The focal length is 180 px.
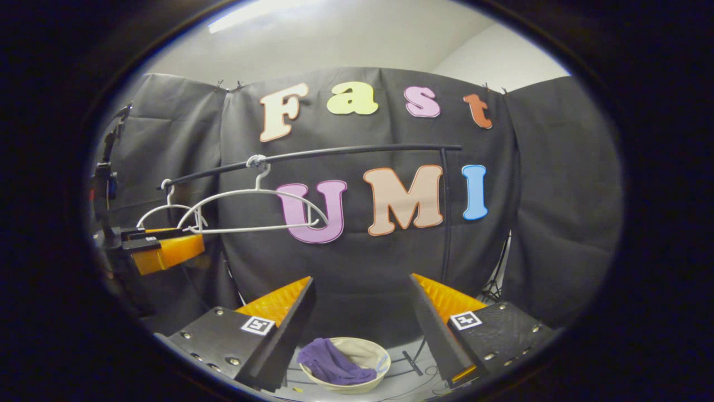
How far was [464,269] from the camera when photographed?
810 mm

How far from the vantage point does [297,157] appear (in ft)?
1.241

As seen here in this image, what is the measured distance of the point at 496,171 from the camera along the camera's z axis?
0.783m

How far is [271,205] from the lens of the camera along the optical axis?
716 mm

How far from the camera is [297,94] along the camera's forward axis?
2.320 ft

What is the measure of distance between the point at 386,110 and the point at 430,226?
2.155ft

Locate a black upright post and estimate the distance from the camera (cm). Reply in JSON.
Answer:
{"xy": [448, 224], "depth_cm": 45.9}

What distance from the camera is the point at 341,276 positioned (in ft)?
2.528

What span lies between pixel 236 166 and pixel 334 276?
26.15 inches

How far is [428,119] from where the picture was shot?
74.7 centimetres

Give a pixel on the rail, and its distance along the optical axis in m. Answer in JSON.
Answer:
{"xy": [335, 152], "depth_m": 0.390}

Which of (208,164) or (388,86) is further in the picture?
(388,86)

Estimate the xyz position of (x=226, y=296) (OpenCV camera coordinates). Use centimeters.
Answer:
(-66.4, 52.0, 60.5)

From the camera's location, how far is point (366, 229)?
2.497 feet

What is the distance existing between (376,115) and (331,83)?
326 mm

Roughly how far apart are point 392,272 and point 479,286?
27.65 inches

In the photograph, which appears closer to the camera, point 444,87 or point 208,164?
point 208,164

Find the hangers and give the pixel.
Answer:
[256, 209]

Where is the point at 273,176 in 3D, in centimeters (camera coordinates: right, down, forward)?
(-37.3, -14.4, 72.0)

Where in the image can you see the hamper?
(369, 349)
